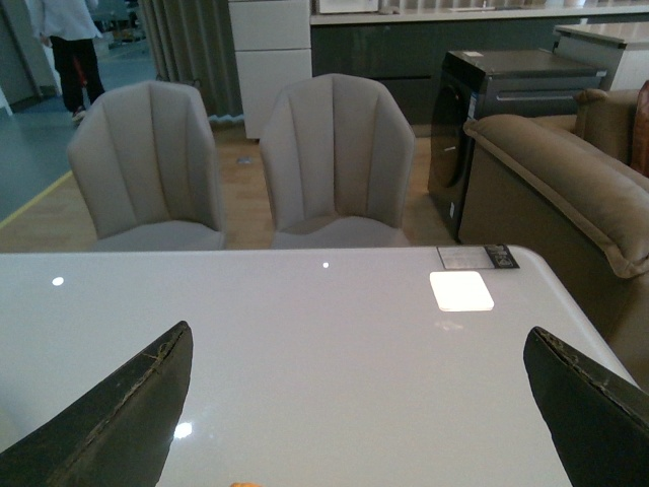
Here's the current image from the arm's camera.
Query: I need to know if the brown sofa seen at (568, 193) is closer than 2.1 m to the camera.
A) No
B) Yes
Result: B) Yes
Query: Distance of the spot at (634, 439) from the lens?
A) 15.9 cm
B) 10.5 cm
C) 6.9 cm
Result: C) 6.9 cm
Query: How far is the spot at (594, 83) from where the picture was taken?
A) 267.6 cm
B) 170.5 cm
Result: B) 170.5 cm
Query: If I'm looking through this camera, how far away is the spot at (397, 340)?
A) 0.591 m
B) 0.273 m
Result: A) 0.591 m
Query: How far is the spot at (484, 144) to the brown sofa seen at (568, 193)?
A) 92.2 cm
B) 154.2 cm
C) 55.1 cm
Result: C) 55.1 cm
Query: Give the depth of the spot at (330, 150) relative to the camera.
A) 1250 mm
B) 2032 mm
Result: A) 1250 mm
